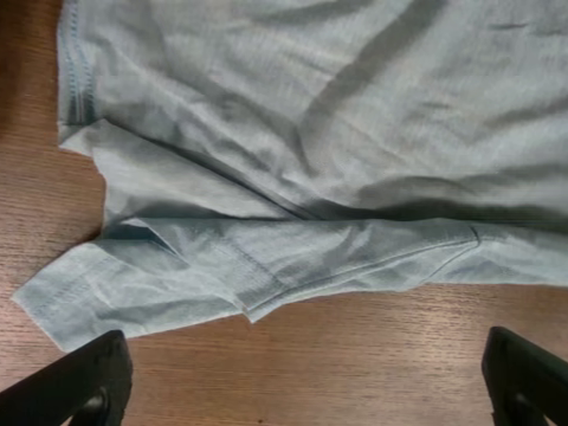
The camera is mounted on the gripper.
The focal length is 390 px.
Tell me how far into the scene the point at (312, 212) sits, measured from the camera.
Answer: 199 mm
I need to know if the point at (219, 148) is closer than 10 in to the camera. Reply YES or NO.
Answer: YES
